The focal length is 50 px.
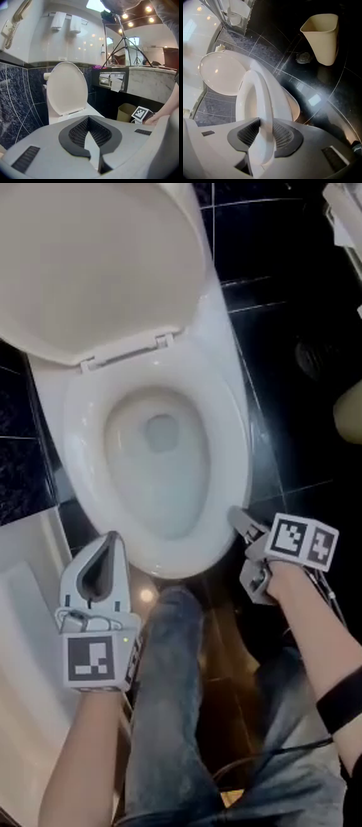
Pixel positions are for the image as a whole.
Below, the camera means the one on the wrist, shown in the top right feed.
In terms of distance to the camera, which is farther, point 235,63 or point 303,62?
point 303,62

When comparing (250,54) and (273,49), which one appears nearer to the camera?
(250,54)

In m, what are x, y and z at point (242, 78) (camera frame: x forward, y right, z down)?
(0.363, -0.232, -0.088)

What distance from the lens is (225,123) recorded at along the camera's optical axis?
35.7cm

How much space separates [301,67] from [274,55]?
37.1cm

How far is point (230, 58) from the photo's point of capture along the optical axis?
268 mm

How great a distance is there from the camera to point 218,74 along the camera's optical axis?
0.943ft

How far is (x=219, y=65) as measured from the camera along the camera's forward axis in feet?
0.858

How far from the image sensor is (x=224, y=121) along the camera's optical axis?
0.367 m

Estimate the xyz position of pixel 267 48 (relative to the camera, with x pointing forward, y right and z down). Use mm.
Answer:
(549, -45, -492)

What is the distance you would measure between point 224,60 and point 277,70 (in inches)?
24.60

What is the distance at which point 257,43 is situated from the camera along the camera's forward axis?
18.52 inches

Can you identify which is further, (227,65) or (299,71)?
(299,71)

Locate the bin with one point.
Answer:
(321, 33)

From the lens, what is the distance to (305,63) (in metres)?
0.462

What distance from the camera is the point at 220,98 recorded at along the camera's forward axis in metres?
0.516

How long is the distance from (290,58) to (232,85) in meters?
0.710

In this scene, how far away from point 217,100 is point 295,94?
0.940m
